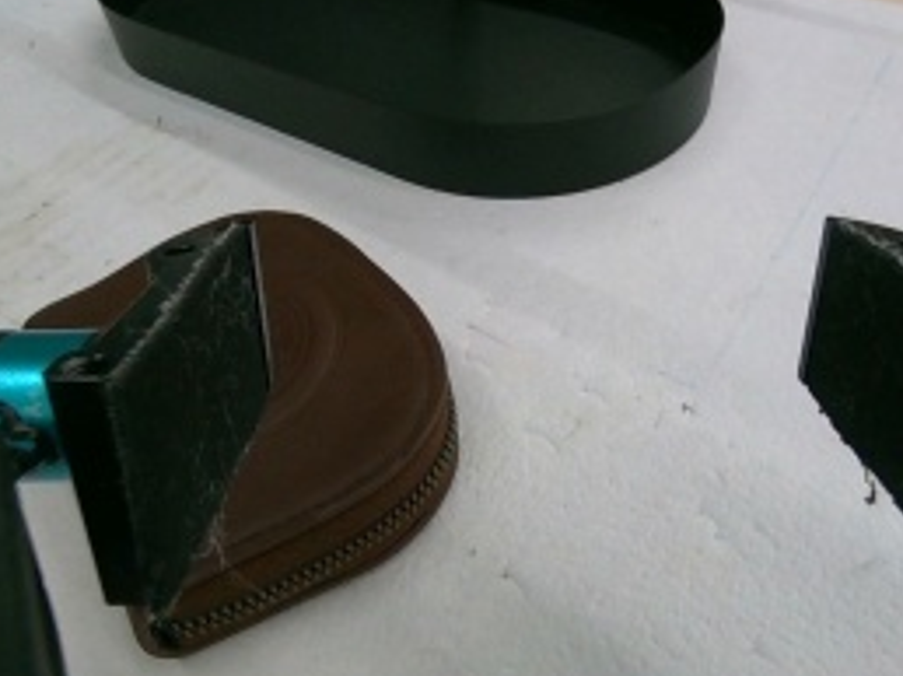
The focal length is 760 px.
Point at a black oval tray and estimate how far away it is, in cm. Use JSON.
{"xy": [484, 54], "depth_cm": 32.6}
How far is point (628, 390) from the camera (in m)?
0.197
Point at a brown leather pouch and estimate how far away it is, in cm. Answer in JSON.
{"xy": [344, 474], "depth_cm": 15.2}
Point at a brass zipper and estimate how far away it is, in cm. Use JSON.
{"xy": [173, 632], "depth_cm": 15.0}
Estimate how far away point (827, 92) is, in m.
0.292
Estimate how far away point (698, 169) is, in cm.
26.2
